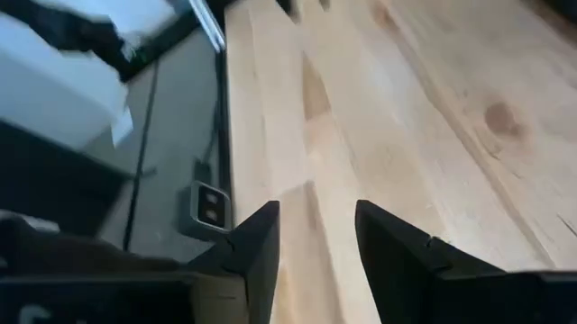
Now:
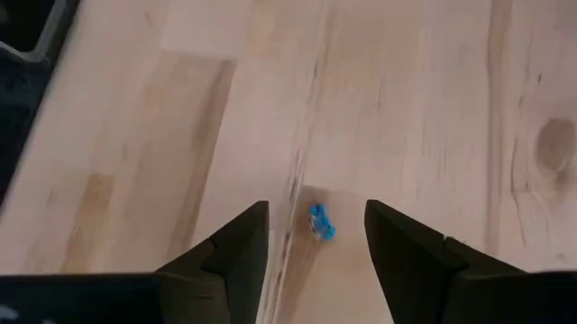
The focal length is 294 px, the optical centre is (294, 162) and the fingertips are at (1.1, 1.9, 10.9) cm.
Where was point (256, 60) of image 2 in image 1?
[320, 174]
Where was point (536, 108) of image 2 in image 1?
[475, 107]
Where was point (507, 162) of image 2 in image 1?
[476, 141]
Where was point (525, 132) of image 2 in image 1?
[477, 122]
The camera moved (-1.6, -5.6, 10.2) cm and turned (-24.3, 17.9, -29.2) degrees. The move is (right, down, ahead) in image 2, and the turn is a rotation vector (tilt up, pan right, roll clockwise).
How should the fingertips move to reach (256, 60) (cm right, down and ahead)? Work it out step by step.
Match in image 1: (320, 174)
Lens distortion: small
With the camera's turn undone = (320, 174) rotated by (24.3, -17.9, 29.2) degrees = (252, 35)
Parallax in y = 35 - 60 = -25 px
Pixels from centre = 35 - 162 = -127 px
Depth = (focal length · move down - pixels from centre · move ahead) / parallax = (294 · (-5.6) - (-127) · 10.2) / (-25) = (-1646.4 - (-1295.4)) / (-25) = -351 / (-25) = 14.0 cm
Right of the camera = (x - centre x) · depth / focal length = (256 - 294) · 14.0 / 294 = -1.8 cm
Down from the camera = (y - centre y) · depth / focal length = (60 - 162) · 14.0 / 294 = -4.9 cm
Offset = (right, down, depth) - fingertips = (-1.8, -4.9, 14.0) - (1.1, 1.9, 10.9) = (-2.9, -6.8, 3.1) cm
Would closing now pinch that exact spot? no
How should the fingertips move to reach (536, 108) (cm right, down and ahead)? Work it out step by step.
Match in image 1: (475, 107)
Lens distortion: small
With the camera's turn undone = (475, 107) rotated by (24.3, -17.9, 29.2) degrees = (414, 60)
Parallax in x = 414 - 536 = -122 px
Pixels from centre = 414 - 294 = 120 px
Depth = (focal length · move right - pixels from centre · move ahead) / parallax = (294 · (-1.6) - 120 · 10.2) / (-122) = (-470.4 - 1224) / (-122) = -1694.4 / (-122) = 13.9 cm
Right of the camera ≈ 11.7 cm
Down from the camera ≈ -2.6 cm
Offset = (right, down, depth) - fingertips = (11.7, -2.6, 13.9) - (1.1, 1.9, 10.9) = (10.6, -4.5, 3.0) cm
Would closing now pinch that exact spot? no
